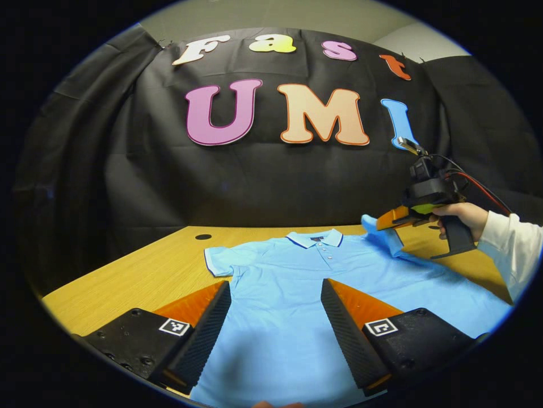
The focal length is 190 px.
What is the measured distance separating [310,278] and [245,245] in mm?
219

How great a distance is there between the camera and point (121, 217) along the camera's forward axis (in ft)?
2.034

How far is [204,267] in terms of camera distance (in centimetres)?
32.2

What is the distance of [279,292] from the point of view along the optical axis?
238mm

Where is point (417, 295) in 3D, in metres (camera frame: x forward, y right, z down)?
(0.163, 0.208, 0.149)

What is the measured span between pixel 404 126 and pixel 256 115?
630mm

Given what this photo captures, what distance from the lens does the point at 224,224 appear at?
2.178ft

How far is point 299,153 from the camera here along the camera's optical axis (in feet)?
1.987

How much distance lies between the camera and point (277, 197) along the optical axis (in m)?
0.635

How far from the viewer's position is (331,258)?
349mm

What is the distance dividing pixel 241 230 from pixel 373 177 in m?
0.536

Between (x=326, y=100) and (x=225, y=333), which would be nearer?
(x=225, y=333)

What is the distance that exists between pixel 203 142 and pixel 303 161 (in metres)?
0.374

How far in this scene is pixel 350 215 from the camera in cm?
63.3

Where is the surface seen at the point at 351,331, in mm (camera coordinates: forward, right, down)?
(64, 40, 74)

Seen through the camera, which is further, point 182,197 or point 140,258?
point 182,197

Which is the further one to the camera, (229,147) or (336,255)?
(229,147)
